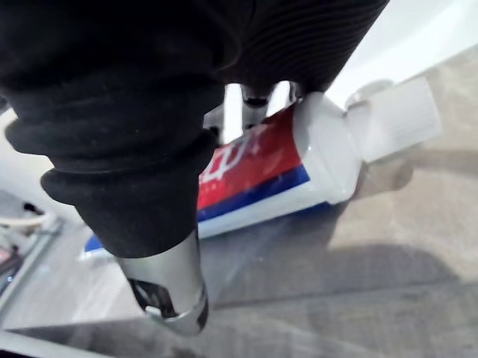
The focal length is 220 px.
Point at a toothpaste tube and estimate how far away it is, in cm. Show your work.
Location: (297, 162)
Endpoints: (300, 102), (326, 202)
Size in the image = √((326 − 300)² + (202 − 102)²) = 103 px
Physical size ≈ 4.4 cm
Distance = focal length × physical size / size in the image = 220 × 4.4 / 103 = 9.4 cm
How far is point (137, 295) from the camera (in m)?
0.084
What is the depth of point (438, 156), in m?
0.113
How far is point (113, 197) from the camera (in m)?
0.062
